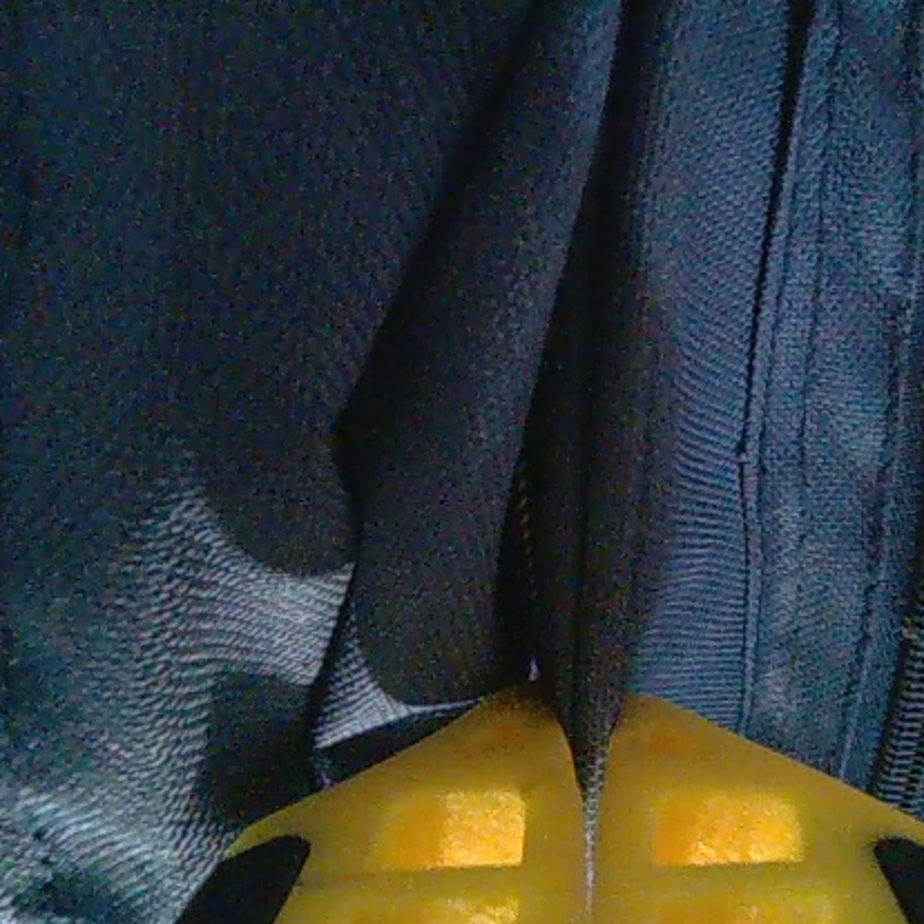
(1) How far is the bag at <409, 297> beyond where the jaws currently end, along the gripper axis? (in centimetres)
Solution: Close to 0.6 cm.
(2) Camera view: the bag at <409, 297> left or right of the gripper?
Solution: Going by the photo, left.
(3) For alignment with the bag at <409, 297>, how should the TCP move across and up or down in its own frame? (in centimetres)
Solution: Move the gripper 1.5 cm to the left and 4.7 cm up.
